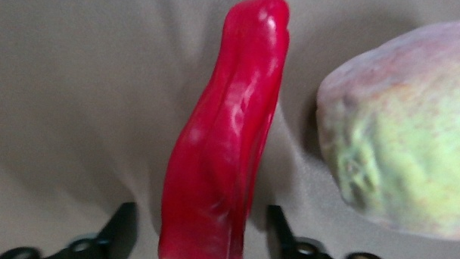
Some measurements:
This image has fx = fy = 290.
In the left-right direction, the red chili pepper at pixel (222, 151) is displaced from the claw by 0.4 in to the right.
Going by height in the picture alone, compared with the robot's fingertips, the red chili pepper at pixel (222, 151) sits higher.
